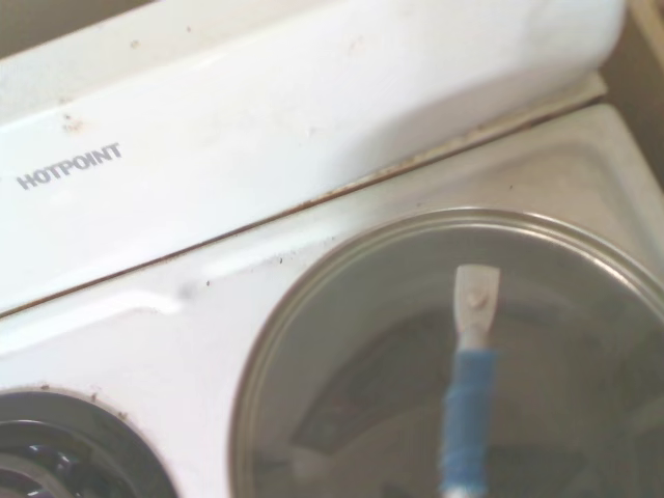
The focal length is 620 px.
### At what distance from the camera does the spot at column 99, row 474 appear?
~31.8 cm

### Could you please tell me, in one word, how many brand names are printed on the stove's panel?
One

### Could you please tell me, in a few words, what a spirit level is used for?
Checking whether a surface is level

### Tell me the distance between the camera and the spot at column 109, row 206.
~29.3 cm

### Estimate how far from the lens the raised back panel located at column 260, row 156 is.
~29.4 cm

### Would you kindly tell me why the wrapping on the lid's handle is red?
The wrapping on the handle is actually blue, not red.

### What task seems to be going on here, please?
It looks like a robot or gripper may be about to handle the large round lid on the stove, though the photo doesn't show this for certain.

